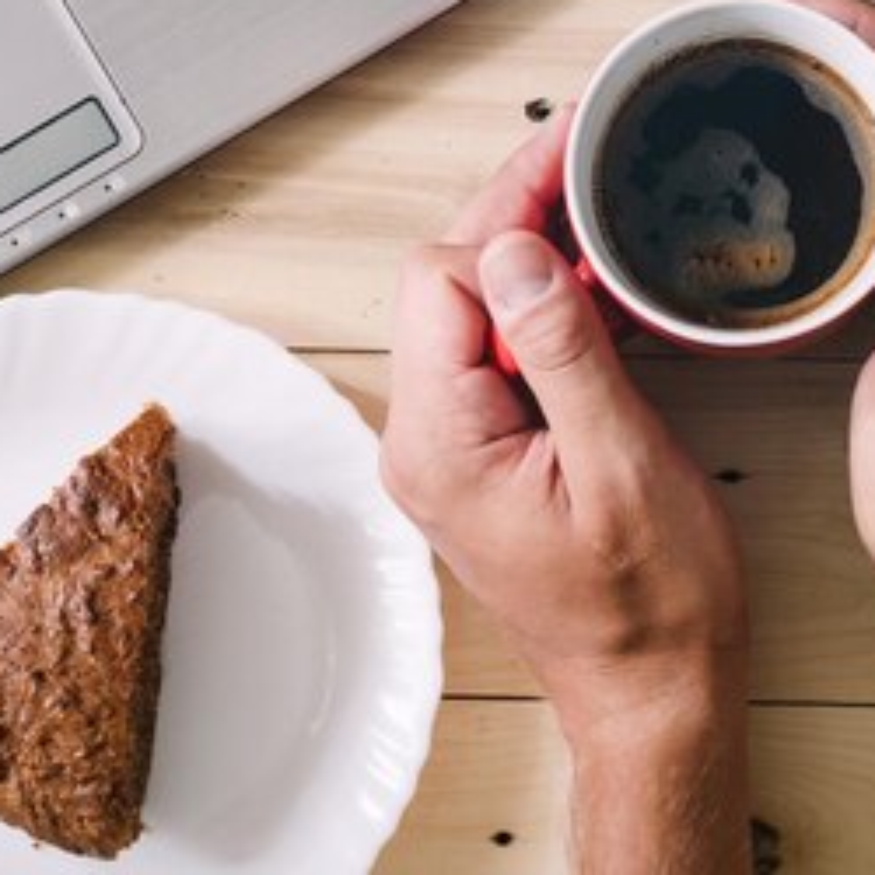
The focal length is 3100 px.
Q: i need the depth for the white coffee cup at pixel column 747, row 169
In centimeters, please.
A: 75.6
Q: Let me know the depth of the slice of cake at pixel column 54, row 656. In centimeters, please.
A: 79.8
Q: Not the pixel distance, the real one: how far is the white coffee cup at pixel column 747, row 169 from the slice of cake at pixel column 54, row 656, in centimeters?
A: 22.0
